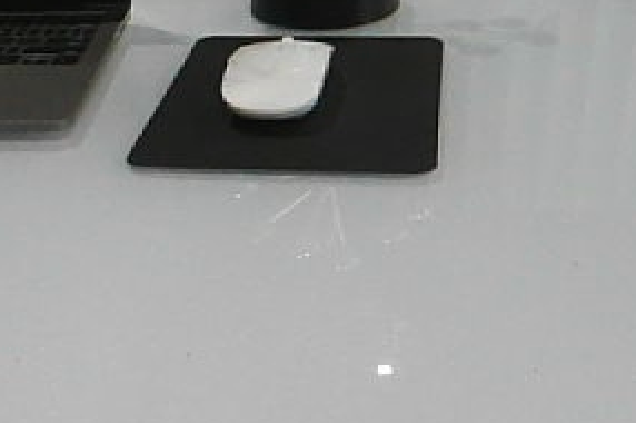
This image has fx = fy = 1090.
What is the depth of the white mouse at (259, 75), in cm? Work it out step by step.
Actual size ~ 5.8 cm
Endpoints: (226, 69), (322, 86)
Size in the image = sqrt((322 - 226)**2 + (86 - 69)**2) = 97 px
Distance = focal length * actual size / size in the image = 1090 * 5.8 / 97 = 65.2 cm
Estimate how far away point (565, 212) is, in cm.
51.5
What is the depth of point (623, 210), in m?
0.514
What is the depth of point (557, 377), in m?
0.407
